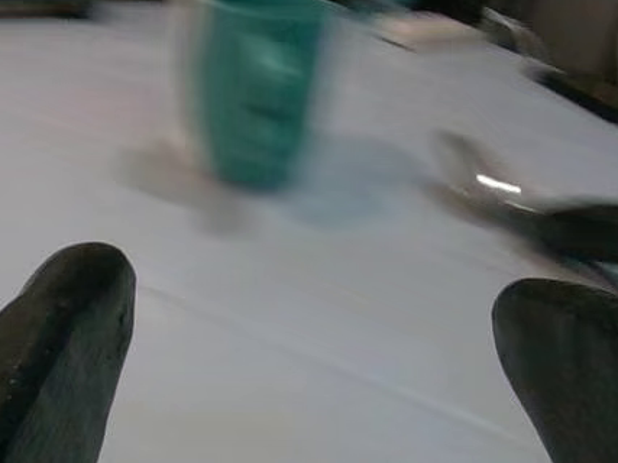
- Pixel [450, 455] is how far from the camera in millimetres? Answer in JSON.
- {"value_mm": 189}
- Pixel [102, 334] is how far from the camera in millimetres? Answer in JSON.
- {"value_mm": 82}
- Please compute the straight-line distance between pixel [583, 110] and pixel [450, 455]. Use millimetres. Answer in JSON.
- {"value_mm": 487}
